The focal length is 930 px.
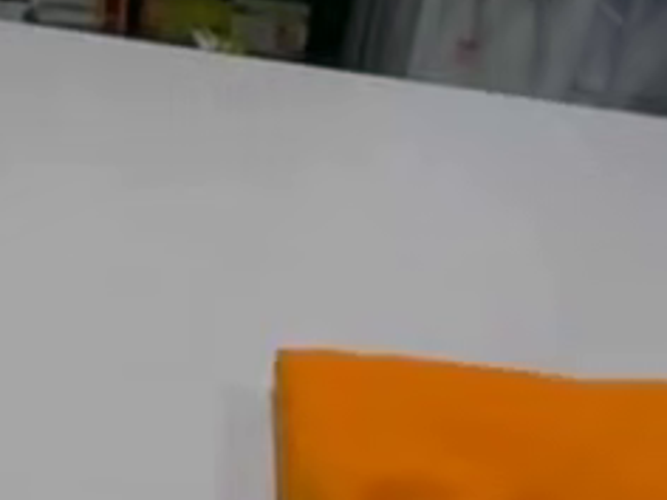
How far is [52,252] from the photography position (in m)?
0.354

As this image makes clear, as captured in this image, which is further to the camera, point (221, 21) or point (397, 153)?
point (221, 21)

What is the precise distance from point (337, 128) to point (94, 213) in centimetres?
18.1

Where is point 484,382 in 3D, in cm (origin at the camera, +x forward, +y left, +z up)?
(29.9, -4.9, -4.3)

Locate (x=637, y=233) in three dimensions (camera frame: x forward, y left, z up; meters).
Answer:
(0.480, -0.154, 0.008)

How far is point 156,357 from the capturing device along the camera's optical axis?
308mm

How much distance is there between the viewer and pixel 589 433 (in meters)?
0.293

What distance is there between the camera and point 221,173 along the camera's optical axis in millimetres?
447

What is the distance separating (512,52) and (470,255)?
4.314 ft

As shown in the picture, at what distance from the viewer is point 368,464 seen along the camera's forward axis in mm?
267

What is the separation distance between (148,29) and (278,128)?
1.382 metres

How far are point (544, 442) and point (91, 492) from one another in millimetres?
136

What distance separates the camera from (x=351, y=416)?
0.273 metres

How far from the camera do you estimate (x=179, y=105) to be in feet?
1.673

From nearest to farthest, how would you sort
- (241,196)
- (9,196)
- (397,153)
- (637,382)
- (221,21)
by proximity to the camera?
1. (637,382)
2. (9,196)
3. (241,196)
4. (397,153)
5. (221,21)

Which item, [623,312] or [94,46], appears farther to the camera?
[94,46]

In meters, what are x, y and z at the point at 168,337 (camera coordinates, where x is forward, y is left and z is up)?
(0.319, 0.057, -0.031)

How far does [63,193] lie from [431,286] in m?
0.161

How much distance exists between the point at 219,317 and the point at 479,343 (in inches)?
3.92

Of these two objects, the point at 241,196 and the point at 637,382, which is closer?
the point at 637,382

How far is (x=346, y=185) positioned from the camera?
1.513ft

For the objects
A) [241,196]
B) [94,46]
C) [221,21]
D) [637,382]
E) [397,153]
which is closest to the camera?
[637,382]

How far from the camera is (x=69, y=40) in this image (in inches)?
22.48
